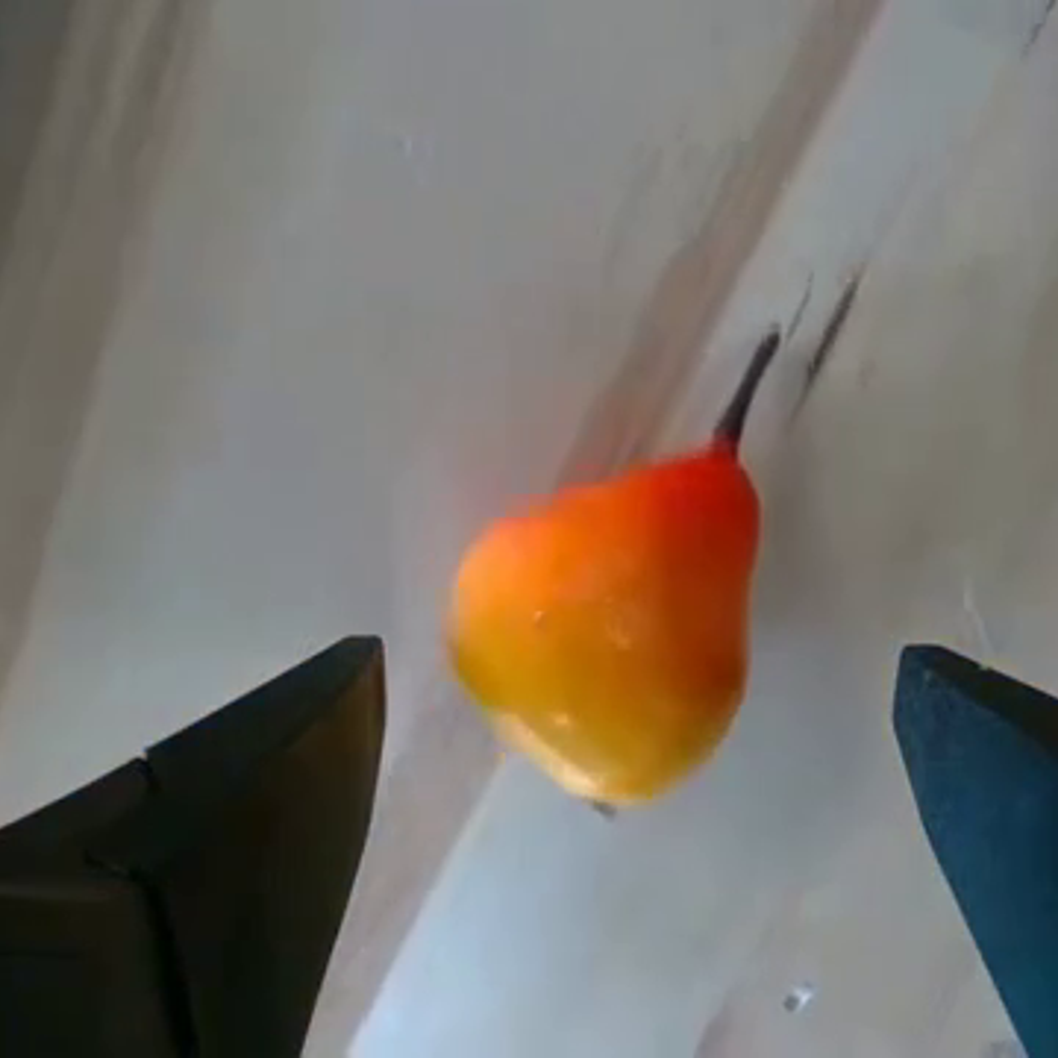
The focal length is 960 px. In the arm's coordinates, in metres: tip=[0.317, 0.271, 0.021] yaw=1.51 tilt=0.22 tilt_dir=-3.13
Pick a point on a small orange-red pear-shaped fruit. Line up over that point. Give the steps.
Small orange-red pear-shaped fruit: at (612, 636)
Where the gripper would land: (646, 702)
Offset right in the picture ≈ -0.005 m
Offset up in the picture ≈ 0.013 m
Picture right, in the arm's axes = (cos(yaw), sin(yaw)) = (cos(1.51), sin(1.51)) = (0.061, 0.998)
Picture up, in the arm's axes = (-sin(yaw), cos(yaw)) = (-0.998, 0.061)
Move = offset right · picture right + offset up · picture up = -0.005 · (0.061, 0.998) + 0.013 · (-0.998, 0.061) = (-0.013, -0.004) m
New position = tip + move = (0.317, 0.271) + (-0.013, -0.004) = (0.304, 0.267) m
Length of the move = √((-0.013)² + (-0.004)²) = 0.014 m
Lined up to begin with (within 0.02 m)? 0.014 < 0.02, so yes
